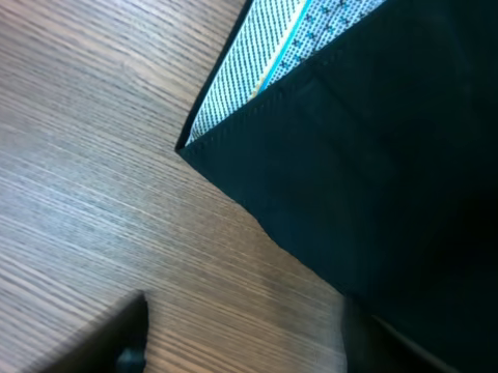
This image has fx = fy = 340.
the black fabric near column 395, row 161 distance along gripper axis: 0.04m.
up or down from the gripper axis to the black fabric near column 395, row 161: Up.
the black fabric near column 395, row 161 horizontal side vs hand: Right.
